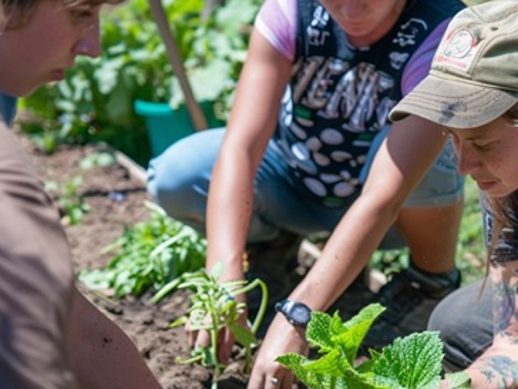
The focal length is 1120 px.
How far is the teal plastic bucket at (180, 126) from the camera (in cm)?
494.5
